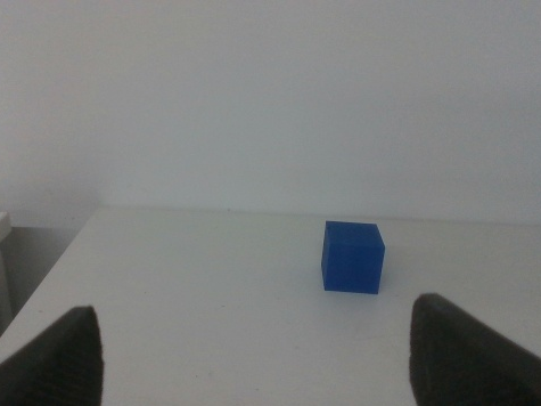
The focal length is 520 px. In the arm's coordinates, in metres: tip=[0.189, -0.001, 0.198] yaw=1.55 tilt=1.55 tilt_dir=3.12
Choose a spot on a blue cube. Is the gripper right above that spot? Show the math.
Blue cube: pixel (352, 260)
Where the gripper would land: below the image
Offset right in the image ≈ 0.105 m
Offset up in the image ≈ 0.330 m
Image right, in the arm's axes = (cos(yaw), sin(yaw)) = (cos(1.55), sin(1.55)) = (0.021, 1.000)
Image up, in the arm's axes = (-sin(yaw), cos(yaw)) = (-1.000, 0.021)
Move = offset right × image right + offset up × image up = 0.105 × (0.021, 1.000) + 0.330 × (-1.000, 0.021) = (-0.328, 0.112) m
Goal = tip + move = (0.189, -0.001) + (-0.328, 0.112) = (-0.139, 0.111) m
Distance to move = √((-0.328)² + 0.112²) = 0.347 m
Lined up (within 0.02 m)? 0.347 ≥ 0.02, so no
